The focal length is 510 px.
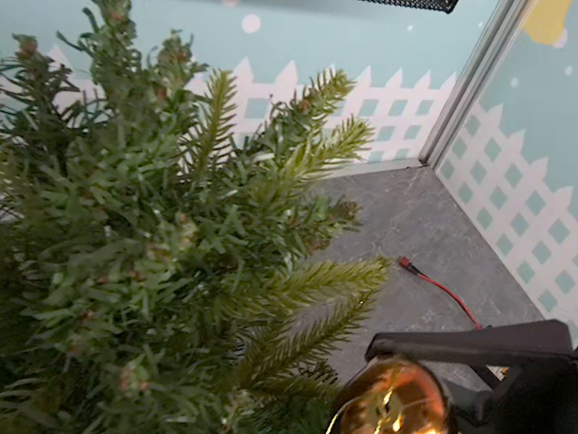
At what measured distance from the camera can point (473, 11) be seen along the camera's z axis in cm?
74.1

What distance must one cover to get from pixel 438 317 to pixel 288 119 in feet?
1.770

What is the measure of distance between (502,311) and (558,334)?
0.579 meters

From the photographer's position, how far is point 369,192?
0.815 metres

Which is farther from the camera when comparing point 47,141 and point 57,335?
point 47,141

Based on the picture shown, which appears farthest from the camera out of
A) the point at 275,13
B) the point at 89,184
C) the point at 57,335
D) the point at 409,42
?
the point at 409,42

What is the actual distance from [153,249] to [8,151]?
9.3 centimetres

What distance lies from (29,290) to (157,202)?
54 mm

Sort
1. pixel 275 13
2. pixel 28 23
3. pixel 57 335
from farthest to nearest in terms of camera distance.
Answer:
pixel 275 13 > pixel 28 23 > pixel 57 335

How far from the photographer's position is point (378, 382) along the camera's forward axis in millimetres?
176

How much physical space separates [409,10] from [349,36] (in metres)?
0.092

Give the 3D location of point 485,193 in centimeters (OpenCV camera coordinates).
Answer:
(34.6, -4.2, 85.2)

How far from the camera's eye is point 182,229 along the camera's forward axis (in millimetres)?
143

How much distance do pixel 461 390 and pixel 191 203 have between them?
12.3 centimetres

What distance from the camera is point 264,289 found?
0.208 m

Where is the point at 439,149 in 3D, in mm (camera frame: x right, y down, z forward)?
(275, -117, 905)

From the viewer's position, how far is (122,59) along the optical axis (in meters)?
0.190

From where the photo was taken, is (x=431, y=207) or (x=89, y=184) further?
(x=431, y=207)

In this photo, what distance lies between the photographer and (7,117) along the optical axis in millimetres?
228

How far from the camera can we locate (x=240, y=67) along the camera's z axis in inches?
25.22

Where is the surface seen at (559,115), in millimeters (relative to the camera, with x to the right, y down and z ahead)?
(408, -150, 710)

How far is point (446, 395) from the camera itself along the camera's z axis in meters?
0.169
